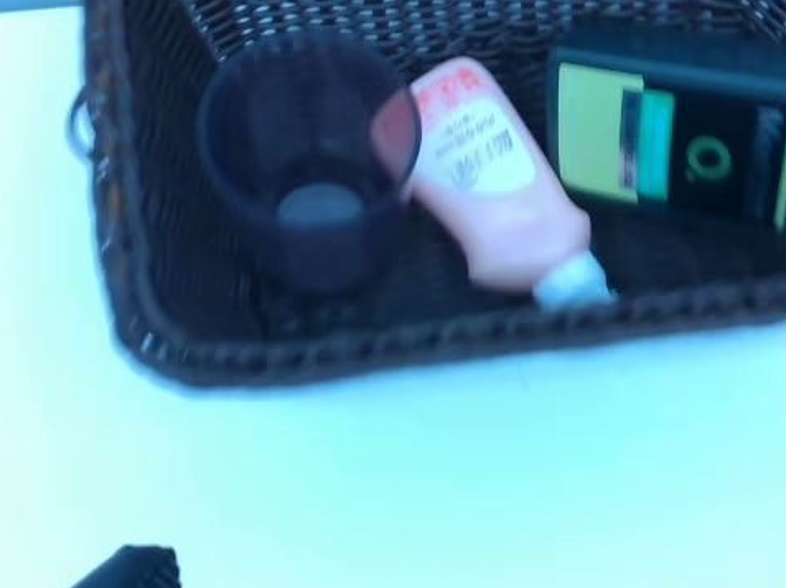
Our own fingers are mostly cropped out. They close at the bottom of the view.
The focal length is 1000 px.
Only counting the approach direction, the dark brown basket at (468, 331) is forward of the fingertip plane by 18.0 cm.
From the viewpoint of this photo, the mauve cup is 40.5 cm away.
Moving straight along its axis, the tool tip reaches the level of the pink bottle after 25.7 cm.
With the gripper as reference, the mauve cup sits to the left.
